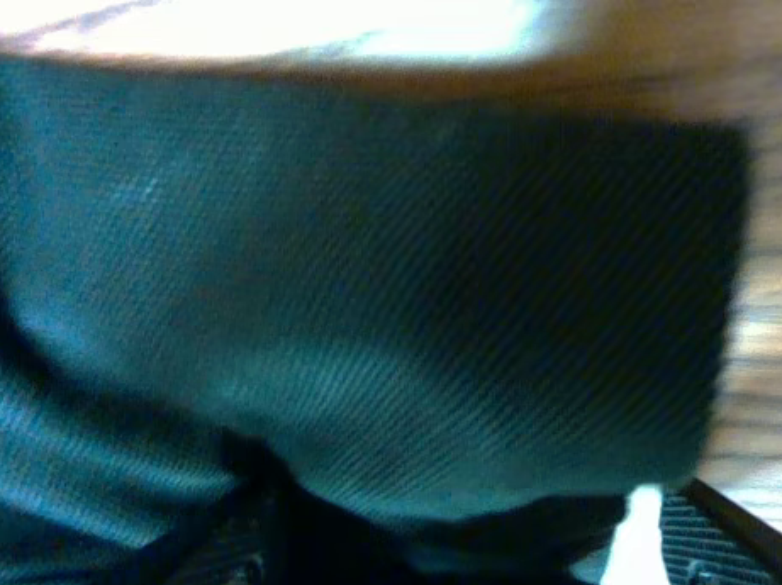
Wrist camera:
> What's the lateral misalignment of the garment near (397, 287) relative to the jaws?
0.009 m left.
> Please tell me how far I should go up or down in the end effector's frame to center on the garment near (397, 287).
0.044 m up.
> In this picture, how far from the camera is the garment near (397, 287)?
0.069 m.
